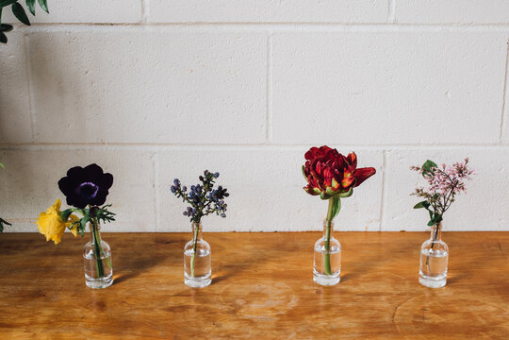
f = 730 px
Operator: What is the distance between the camera and the blue flower sprig at pixel x=202, y=196?
Robot: 110.2 cm
Operator: So how far away from us is the pink flower sprig at pixel x=441, y=186 in this picture?
Robot: 110.8 cm
Operator: Looking at this photo, what's the depth of the red flower at pixel x=333, y=172?
Robot: 106.5 cm
Operator: Please determine how far apart the pink flower sprig at pixel x=441, y=186 and the green stem at pixel x=328, y=239 are.
Robot: 19.0 cm
